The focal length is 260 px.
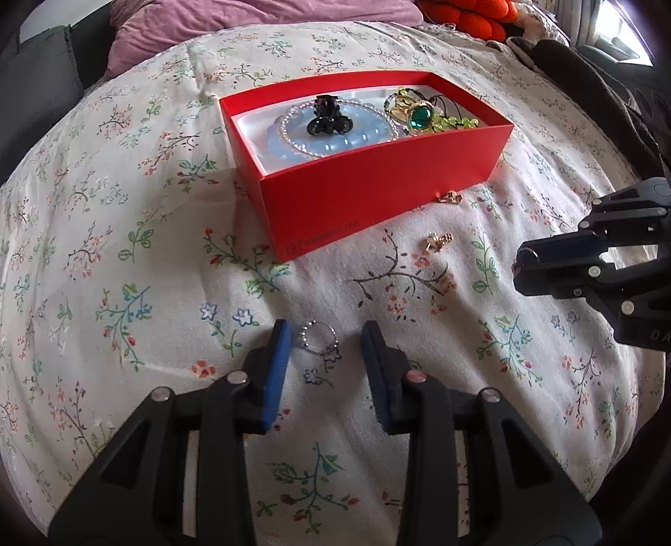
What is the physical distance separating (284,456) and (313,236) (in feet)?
0.34

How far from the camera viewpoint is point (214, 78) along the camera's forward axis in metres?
0.22

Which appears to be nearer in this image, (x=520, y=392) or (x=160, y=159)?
(x=520, y=392)

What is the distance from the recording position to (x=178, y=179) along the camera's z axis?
15.4 cm

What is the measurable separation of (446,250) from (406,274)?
0.103 ft

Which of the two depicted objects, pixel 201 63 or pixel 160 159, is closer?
pixel 160 159

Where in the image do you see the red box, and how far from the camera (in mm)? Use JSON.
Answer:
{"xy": [378, 189], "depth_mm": 120}

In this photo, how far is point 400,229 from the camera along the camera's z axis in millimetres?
141

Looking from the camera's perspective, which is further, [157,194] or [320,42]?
[320,42]

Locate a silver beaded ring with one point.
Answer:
(320, 339)

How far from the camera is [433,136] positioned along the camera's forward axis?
105mm

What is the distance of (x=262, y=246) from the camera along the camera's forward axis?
132 millimetres

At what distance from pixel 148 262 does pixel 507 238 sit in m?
0.23

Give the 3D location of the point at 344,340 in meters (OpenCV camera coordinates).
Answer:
(0.009, 0.034, 0.113)

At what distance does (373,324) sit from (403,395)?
43 millimetres

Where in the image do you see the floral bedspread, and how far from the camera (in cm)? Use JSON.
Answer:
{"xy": [126, 261], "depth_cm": 12.3}

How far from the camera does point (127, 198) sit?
148 millimetres

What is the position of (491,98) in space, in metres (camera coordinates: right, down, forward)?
(0.243, -0.241, 0.259)

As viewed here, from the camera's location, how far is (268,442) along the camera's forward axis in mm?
87

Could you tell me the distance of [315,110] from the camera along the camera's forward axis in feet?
0.42
